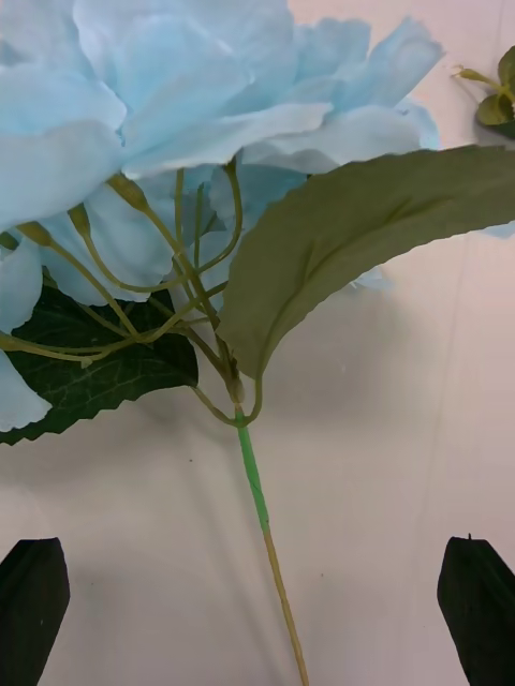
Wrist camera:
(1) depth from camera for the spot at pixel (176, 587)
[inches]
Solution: Approx. 5.9in
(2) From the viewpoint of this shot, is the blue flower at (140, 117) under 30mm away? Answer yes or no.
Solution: No
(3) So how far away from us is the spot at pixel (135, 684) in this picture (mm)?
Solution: Approx. 143mm
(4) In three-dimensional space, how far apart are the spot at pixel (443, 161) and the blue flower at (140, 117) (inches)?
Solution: Approx. 2.1in
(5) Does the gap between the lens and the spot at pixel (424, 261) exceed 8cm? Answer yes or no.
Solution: Yes
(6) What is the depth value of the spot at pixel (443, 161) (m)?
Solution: Approx. 0.077m
